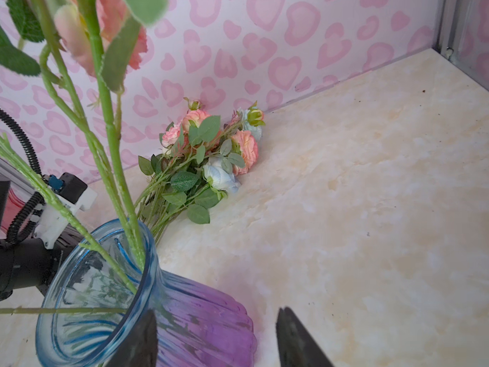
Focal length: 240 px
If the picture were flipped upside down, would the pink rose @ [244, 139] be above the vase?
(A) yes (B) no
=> B
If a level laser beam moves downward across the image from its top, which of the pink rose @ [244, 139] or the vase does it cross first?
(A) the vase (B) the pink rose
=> B
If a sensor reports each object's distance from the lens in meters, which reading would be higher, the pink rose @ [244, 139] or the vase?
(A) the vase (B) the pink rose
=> B
